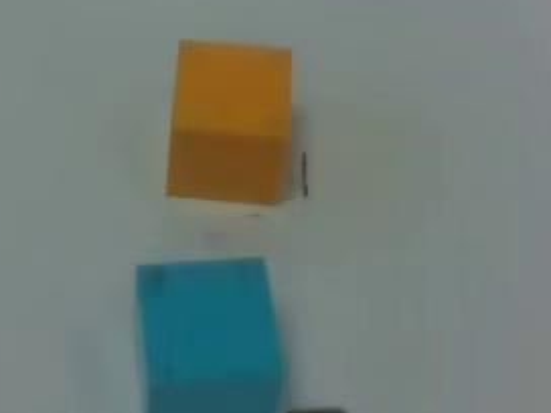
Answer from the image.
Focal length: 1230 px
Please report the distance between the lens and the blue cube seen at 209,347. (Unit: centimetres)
I'd estimate 35.9 centimetres.
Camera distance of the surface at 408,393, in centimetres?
Somewhere near 39.8 centimetres.
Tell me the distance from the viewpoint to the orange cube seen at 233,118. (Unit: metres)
Maybe 0.406 metres.
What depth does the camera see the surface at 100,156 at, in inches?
Close to 17.3 inches.
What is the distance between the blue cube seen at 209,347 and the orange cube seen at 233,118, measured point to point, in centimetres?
It's about 8.4 centimetres.
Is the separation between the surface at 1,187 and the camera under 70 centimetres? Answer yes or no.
Yes.
